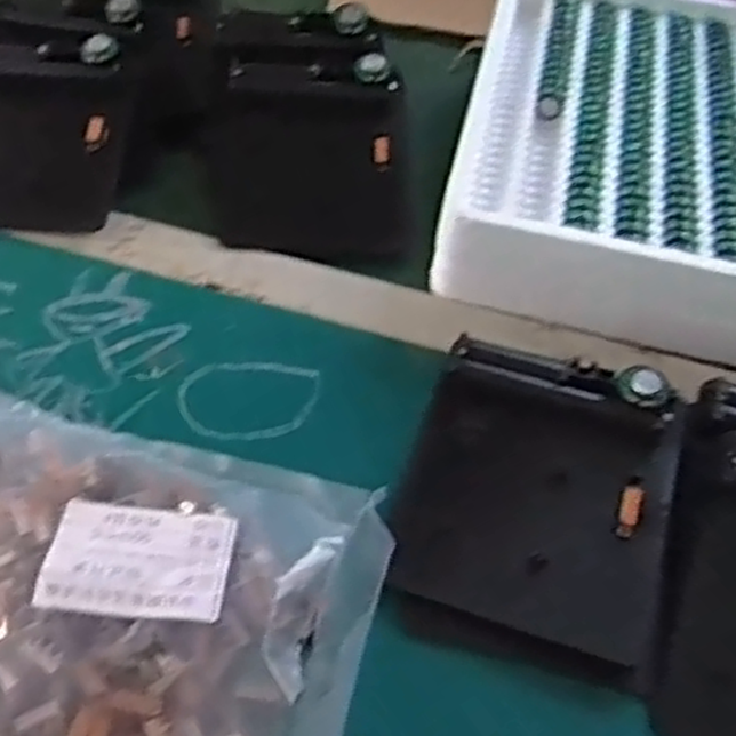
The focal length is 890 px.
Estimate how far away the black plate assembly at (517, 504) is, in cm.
38.3
